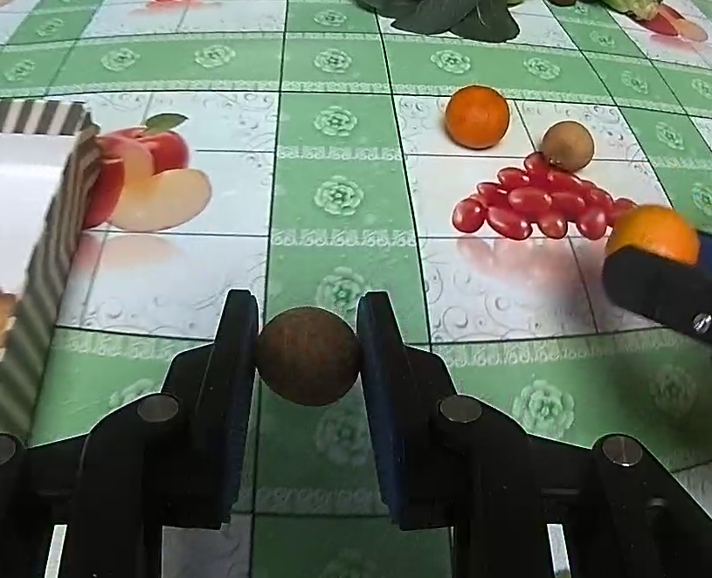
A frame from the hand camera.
- is there a tan fruit here
Format: JSON
- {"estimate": true}
- Need the farther of point (493, 412) and point (289, 301) from the camera. Format: JSON
- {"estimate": "point (289, 301)"}
- Checking: how far is the brown round fruit at (307, 361) from my camera right now in inches? Format: JSON
- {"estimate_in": 4.4}
